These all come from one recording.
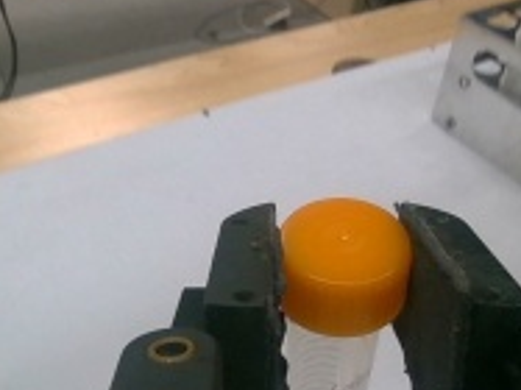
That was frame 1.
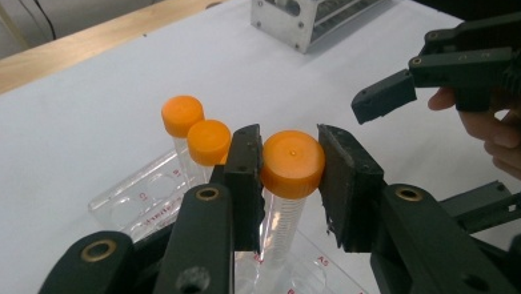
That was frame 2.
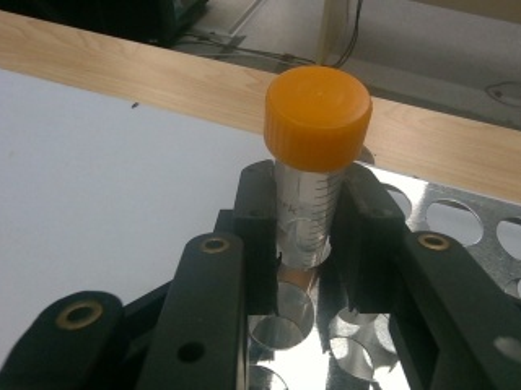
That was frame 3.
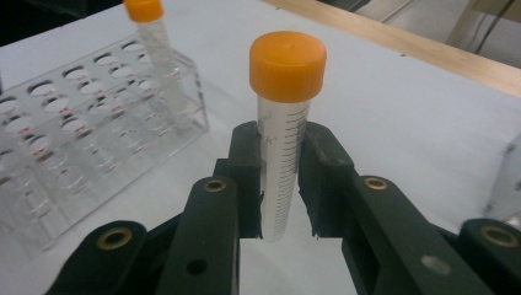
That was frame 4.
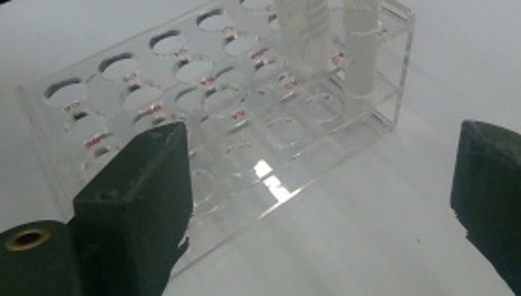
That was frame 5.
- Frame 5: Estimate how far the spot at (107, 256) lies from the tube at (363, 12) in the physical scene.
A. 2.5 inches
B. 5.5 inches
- B. 5.5 inches
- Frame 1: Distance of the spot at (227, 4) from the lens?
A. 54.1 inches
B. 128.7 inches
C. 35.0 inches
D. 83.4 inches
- D. 83.4 inches
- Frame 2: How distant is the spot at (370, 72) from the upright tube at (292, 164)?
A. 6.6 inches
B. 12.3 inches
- B. 12.3 inches
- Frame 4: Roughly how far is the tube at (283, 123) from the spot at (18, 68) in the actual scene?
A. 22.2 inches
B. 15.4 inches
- B. 15.4 inches
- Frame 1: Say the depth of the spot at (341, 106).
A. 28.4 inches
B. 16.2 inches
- B. 16.2 inches
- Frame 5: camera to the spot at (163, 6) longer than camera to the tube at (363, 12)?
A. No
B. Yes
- B. Yes
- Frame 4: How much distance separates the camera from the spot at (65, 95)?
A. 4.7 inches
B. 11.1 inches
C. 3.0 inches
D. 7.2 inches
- D. 7.2 inches
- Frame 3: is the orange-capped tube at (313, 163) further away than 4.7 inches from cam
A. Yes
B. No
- B. No
